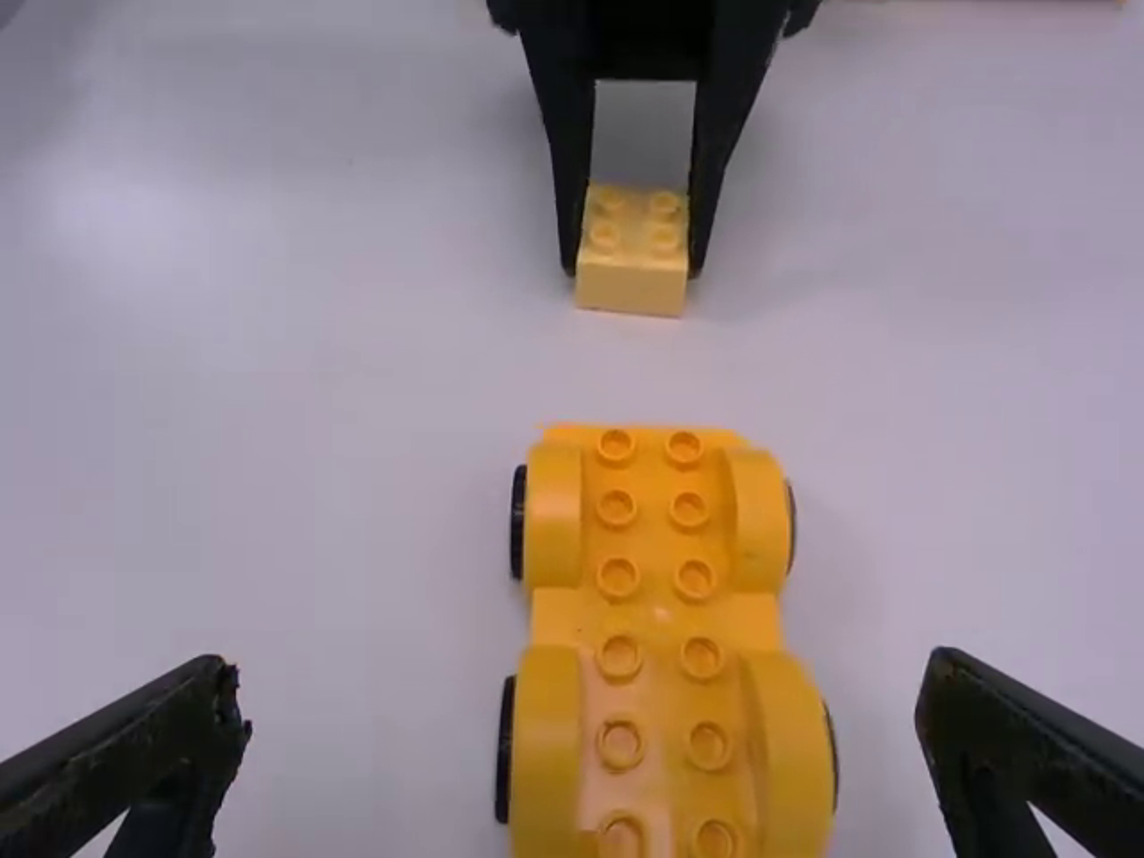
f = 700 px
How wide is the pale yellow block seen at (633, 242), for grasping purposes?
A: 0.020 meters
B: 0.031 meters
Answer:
B: 0.031 meters
